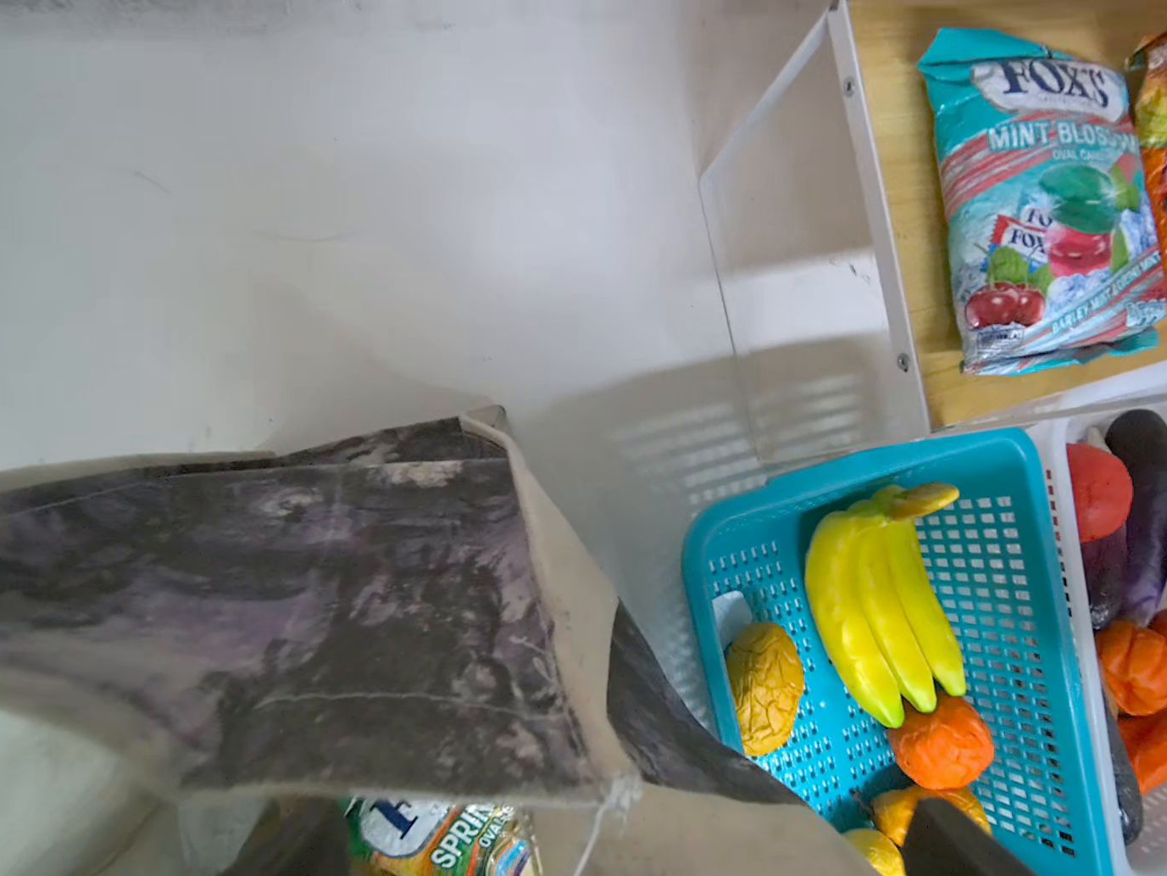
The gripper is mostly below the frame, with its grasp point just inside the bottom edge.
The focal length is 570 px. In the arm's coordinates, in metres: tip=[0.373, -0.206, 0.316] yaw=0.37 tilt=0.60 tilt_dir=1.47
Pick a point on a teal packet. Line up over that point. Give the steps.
Teal packet: pixel (1058, 284)
Where the gripper would land: (491, 617)
Error right in the image ~ 0.241 m
Error up in the image ~ 0.160 m
Image right, in the arm's axes = (cos(yaw), sin(yaw)) = (cos(0.37), sin(0.37)) = (0.932, 0.362)
Image up, in the arm's axes = (-sin(yaw), cos(yaw)) = (-0.362, 0.932)
Move = error right * image right + error up * image up = 0.241 * (0.932, 0.362) + 0.160 * (-0.362, 0.932) = (0.167, 0.236) m
Target = tip + move = (0.373, -0.206) + (0.167, 0.236) = (0.540, 0.030) m
Length of the move = sqrt(0.167**2 + 0.236**2) = 0.289 m
Lined up before the move (within 0.02 m)? 0.289 >= 0.02, so no
